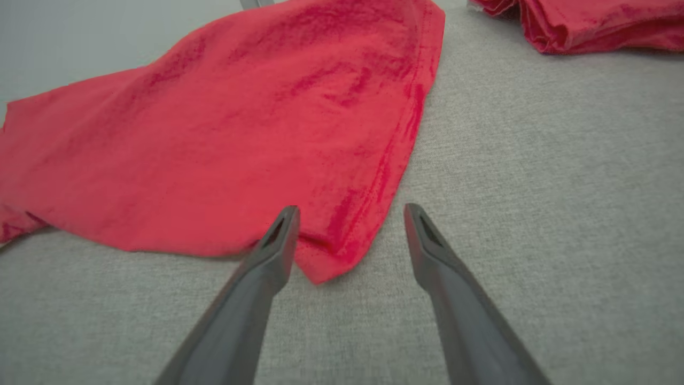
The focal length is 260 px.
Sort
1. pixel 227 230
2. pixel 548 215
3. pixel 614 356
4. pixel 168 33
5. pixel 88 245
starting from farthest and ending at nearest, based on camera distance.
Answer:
pixel 168 33
pixel 88 245
pixel 227 230
pixel 548 215
pixel 614 356

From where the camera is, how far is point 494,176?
0.139 m

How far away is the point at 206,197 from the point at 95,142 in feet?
0.375

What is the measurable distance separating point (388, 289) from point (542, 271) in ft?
0.214

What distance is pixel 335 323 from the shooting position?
0.115m

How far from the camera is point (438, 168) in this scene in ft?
0.487

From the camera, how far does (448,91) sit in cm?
18.7

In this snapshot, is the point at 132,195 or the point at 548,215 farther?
the point at 132,195

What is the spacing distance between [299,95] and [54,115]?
22.6 centimetres

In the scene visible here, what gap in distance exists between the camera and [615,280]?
0.103 m

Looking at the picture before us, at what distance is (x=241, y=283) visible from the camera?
7.2 centimetres

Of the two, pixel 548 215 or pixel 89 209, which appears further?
pixel 89 209

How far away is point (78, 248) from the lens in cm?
16.6

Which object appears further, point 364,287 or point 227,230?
point 227,230

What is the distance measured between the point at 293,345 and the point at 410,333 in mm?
50

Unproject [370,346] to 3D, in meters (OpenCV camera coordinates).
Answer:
(0.012, 0.064, 0.108)

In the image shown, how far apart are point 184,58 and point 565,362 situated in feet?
0.932

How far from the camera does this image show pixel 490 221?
0.413ft

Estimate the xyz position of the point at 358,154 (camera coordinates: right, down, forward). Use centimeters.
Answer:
(1.0, -2.1, 15.6)

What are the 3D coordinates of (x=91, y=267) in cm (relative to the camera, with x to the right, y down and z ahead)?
(-15.2, 4.7, 15.5)

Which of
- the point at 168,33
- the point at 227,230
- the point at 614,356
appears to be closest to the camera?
the point at 614,356

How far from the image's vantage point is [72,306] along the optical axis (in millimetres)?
143

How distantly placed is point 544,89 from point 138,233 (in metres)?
0.276
